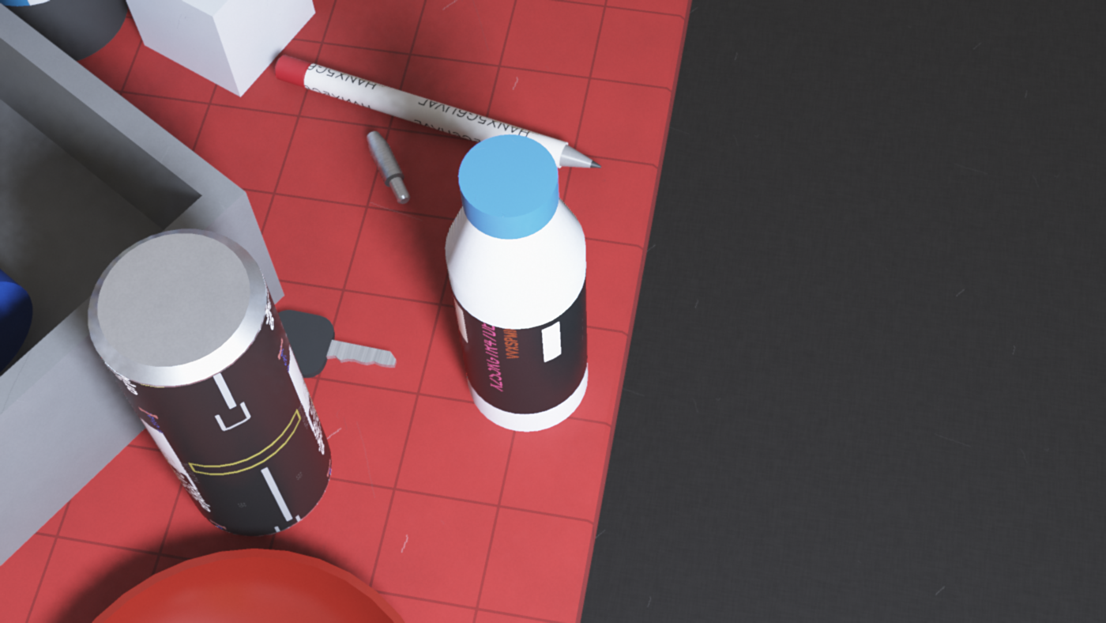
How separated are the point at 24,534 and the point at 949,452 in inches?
34.99

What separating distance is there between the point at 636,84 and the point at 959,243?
793 mm

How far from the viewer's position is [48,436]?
1.741ft

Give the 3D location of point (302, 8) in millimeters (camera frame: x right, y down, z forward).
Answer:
(-108, -131, 662)

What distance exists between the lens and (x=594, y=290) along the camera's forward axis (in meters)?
0.60

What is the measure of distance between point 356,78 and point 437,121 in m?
0.04

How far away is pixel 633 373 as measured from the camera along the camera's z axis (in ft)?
4.32

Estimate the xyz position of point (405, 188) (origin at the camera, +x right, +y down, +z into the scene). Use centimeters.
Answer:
(-6.0, -5.0, 62.1)

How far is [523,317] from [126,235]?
0.672 feet

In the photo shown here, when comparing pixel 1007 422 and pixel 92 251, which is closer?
pixel 92 251

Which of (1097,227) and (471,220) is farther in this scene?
(1097,227)

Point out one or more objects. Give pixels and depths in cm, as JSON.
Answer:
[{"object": "can", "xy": [212, 378], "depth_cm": 44.6}, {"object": "pen", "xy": [416, 108], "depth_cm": 63.4}]

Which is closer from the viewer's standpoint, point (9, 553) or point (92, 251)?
point (9, 553)

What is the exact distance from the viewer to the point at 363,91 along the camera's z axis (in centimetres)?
63.9

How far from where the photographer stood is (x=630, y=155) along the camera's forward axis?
63.2 centimetres

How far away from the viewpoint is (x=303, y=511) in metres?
0.55

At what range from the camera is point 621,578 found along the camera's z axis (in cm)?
123.2

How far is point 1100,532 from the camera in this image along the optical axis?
1239 mm
